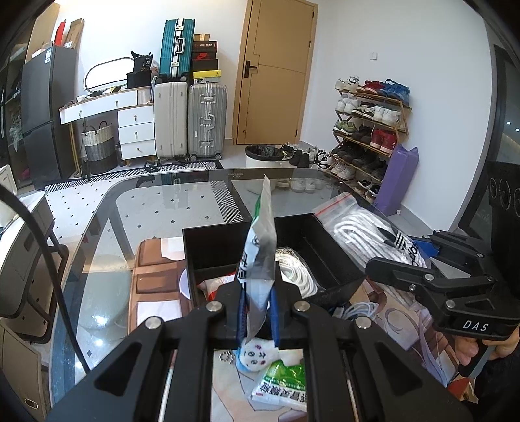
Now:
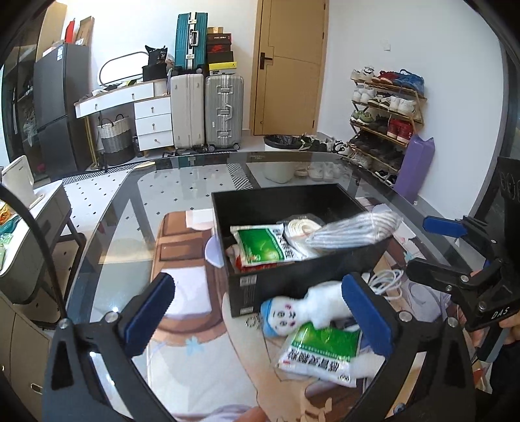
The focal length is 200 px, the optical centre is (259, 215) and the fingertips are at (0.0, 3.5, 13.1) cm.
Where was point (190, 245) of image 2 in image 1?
[166, 276]
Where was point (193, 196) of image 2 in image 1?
[175, 207]
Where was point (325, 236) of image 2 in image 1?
[300, 270]
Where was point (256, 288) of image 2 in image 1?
[228, 330]
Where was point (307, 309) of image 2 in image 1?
[277, 349]
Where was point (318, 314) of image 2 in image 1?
[288, 353]
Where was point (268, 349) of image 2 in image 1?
[242, 381]
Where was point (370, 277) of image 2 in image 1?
[345, 310]
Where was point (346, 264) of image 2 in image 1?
[319, 301]
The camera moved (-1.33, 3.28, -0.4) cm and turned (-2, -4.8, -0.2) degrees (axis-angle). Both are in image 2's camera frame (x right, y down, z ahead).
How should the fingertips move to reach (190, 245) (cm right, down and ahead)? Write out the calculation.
In image 1: (166, 276)
Lens distortion: too large to triangulate
Depth ≈ 25.3 cm
Right of the camera ≈ -9.1 cm
Down from the camera ≈ 3.9 cm
From the fingertips = (right, down, depth) − fingertips = (-9.1, 3.9, 25.3) − (0.0, 3.5, 13.1) = (-9.1, 0.4, 12.2) cm
Between the fingers? no
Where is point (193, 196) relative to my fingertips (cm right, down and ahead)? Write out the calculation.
In image 1: (175, 207)
Lens distortion: small
With the camera's turn undone = (175, 207) rotated by (2, 4.8, 0.2) degrees = (194, 200)
Disparity in y = 200 − 196 = 4 px, too small to triangulate
Depth ≈ 35.6 cm
Right of the camera ≈ -12.2 cm
Down from the camera ≈ -3.6 cm
From the fingertips = (right, down, depth) − fingertips = (-12.2, -3.6, 35.6) − (0.0, 3.5, 13.1) = (-12.2, -7.1, 22.5) cm
Between the fingers? no
